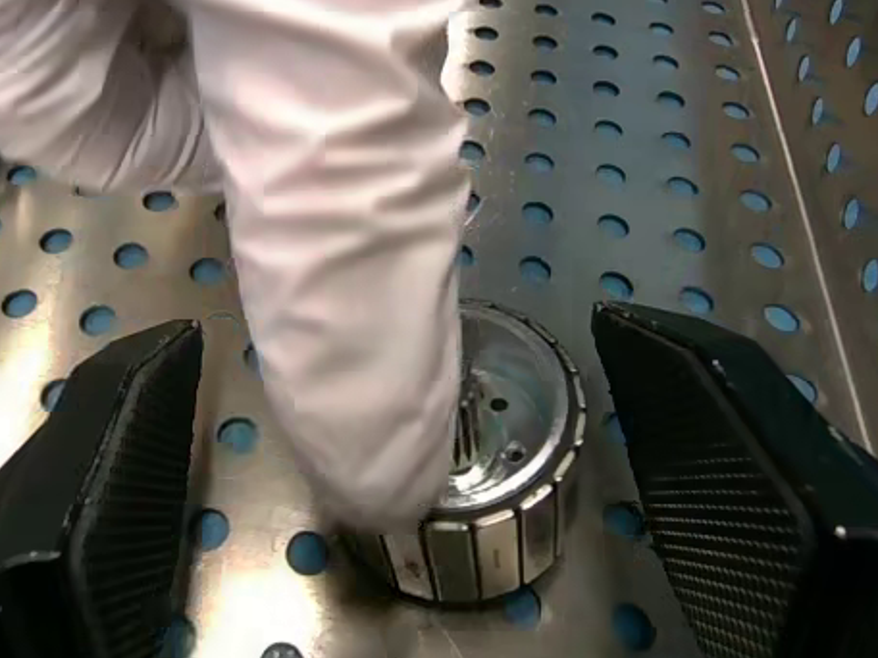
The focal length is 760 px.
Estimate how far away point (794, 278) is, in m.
0.136
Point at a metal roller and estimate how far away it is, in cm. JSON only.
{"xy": [490, 535], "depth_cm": 8.6}
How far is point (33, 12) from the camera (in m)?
0.065
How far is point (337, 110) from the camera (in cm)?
6.0
